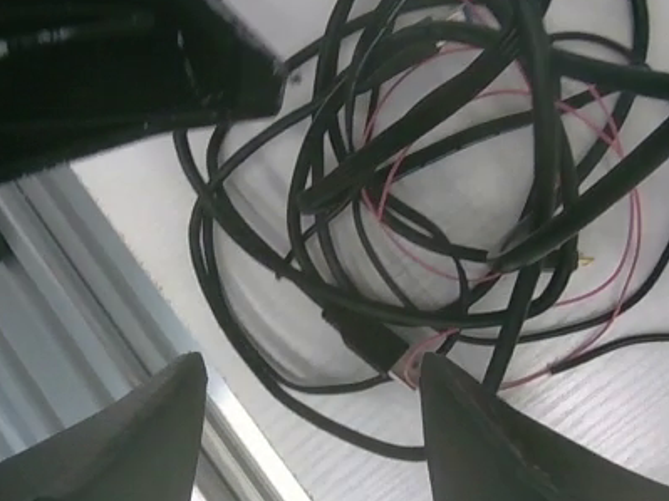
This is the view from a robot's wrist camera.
<question>Tell me the distance from the viewpoint to the spot at pixel [220, 382]. Answer in centimetres.</question>
<answer>about 28.7 cm</answer>
<question>Estimate the camera's range to the spot at pixel [168, 193]. Answer in centimetres.</question>
<answer>about 29.6 cm</answer>
<question>Estimate the camera's range to the spot at pixel [337, 324]. Answer in centimetres.</question>
<answer>about 27.0 cm</answer>
<question>does the spot at pixel [32, 44] sit further than 8.3 cm away from the lens
(yes/no)</question>
<answer>yes</answer>
<question>what is distance between the spot at pixel [591, 382] and the spot at pixel [337, 324]
Answer in centimetres.</question>
<answer>about 10.4 cm</answer>
